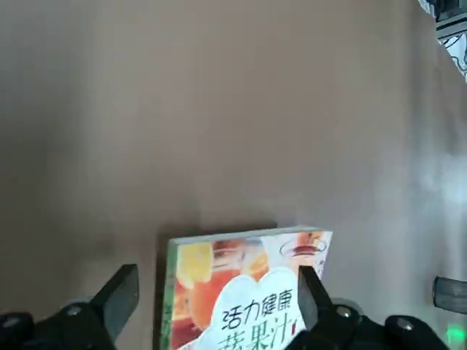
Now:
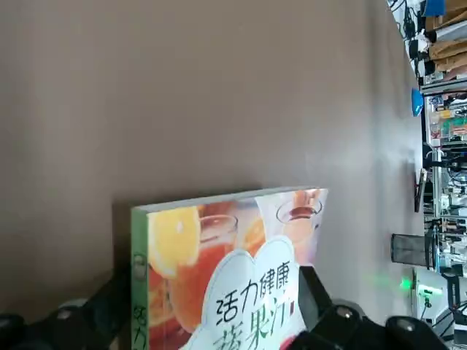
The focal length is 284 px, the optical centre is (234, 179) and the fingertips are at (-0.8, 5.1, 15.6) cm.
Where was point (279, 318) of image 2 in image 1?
[279, 335]
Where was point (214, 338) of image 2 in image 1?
[220, 339]
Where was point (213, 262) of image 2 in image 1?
[222, 282]
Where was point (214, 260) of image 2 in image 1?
[224, 281]
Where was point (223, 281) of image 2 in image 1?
[230, 297]
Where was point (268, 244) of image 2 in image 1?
[271, 273]
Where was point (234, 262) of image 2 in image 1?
[239, 284]
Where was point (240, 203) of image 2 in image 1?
[247, 240]
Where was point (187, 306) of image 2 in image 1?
[200, 311]
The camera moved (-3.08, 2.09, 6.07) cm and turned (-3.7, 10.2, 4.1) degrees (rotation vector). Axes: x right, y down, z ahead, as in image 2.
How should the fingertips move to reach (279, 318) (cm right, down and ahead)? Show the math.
Match in image 1: (279, 335)
Lens distortion: small
With the camera's turn undone = (279, 335) rotated by (3.7, -10.2, -4.1) degrees = (237, 308)
Parallax in x = 237 - 279 = -42 px
Pixels from centre = 237 - 234 = 3 px
Depth = (focal length * move right - pixels from centre * move ahead) / parallax = (284 * (-3.08) - 3 * 6.07) / (-42) = (-874.72 - 18.21) / (-42) = -892.93 / (-42) = 21.3 cm
Right of the camera = (x - centre x) * depth / focal length = (279 - 234) * 21.3 / 284 = 3.4 cm
Down from the camera = (y - centre y) * depth / focal length = (318 - 179) * 21.3 / 284 = 10.4 cm
From the fingertips = (right, down, depth) - fingertips = (3.4, 10.4, 21.3) - (-0.8, 5.1, 15.6) = (4.2, 5.3, 5.7) cm
Between the fingers? no
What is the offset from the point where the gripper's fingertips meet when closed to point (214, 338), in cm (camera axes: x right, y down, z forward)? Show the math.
Match in image 1: (220, 339)
Lens distortion: small
With the camera's turn undone = (220, 339) rotated by (3.7, -10.2, -4.1) degrees = (181, 321)
Parallax in x = 181 - 214 = -33 px
Pixels from centre = 181 - 234 = -53 px
Depth = (focal length * move right - pixels from centre * move ahead) / parallax = (284 * (-3.08) - (-53) * 6.07) / (-33) = (-874.72 - (-321.71)) / (-33) = -553.01 / (-33) = 16.8 cm
Right of the camera = (x - centre x) * depth / focal length = (214 - 234) * 16.8 / 284 = -1.2 cm
Down from the camera = (y - centre y) * depth / focal length = (338 - 179) * 16.8 / 284 = 9.4 cm
From the fingertips = (right, down, depth) - fingertips = (-1.2, 9.4, 16.8) - (-0.8, 5.1, 15.6) = (-0.4, 4.3, 1.2) cm
Between the fingers? no
